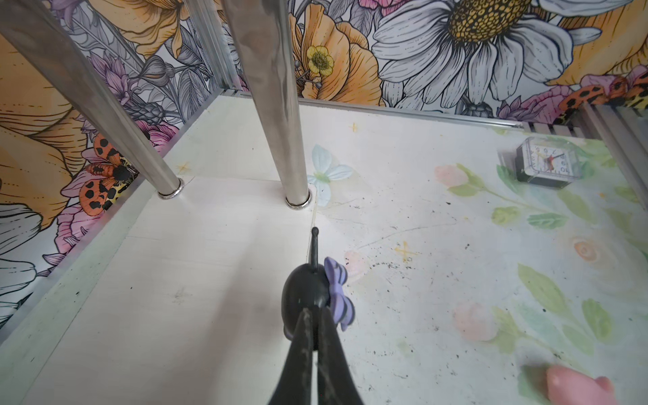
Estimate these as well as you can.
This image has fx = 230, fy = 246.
1. How much distance lies between the small clock at 547,164 and the figurine at 304,294, point to point? I need it in inches. Roughly is fine.
15 in
2. Please compare the figurine at 304,294 and the small clock at 547,164 and say which is nearer to the camera.
the figurine
3. Which is the closer of the two, the point at 501,92 or the point at 255,273?
the point at 255,273
4. The point at 255,273 to the point at 358,366, how far? I need it in inches. Roughly is fine.
5 in
5. What's the depth of the point at 243,308 in this frame? I need it in inches. Roughly is fine.
8 in
6. depth of the point at 358,366
I need it in inches. Roughly is fine.
9 in
7. Between the point at 329,68 and the point at 581,150, which is further from where the shot was taken?
the point at 329,68
